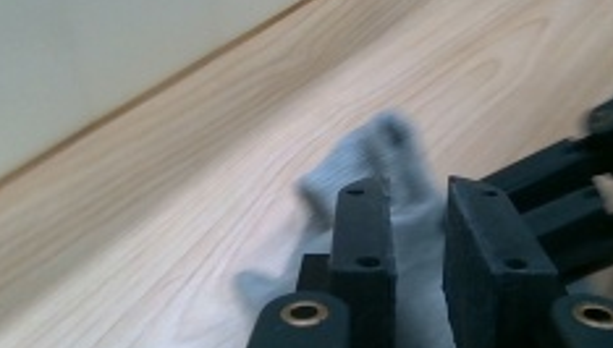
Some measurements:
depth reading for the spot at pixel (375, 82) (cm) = 22.4
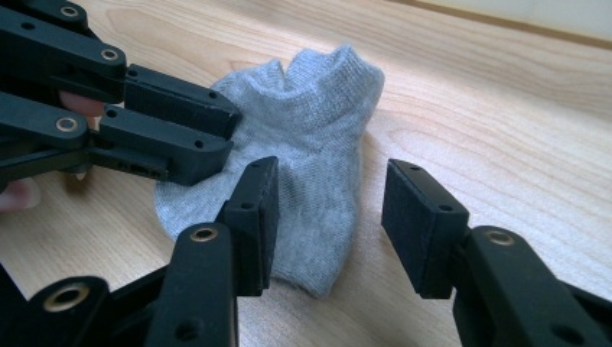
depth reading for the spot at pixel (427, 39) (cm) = 15.5
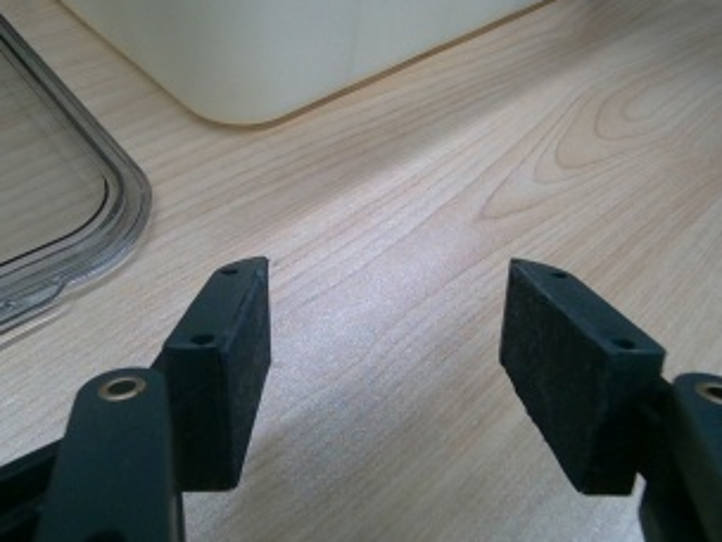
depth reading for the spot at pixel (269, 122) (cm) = 18.7
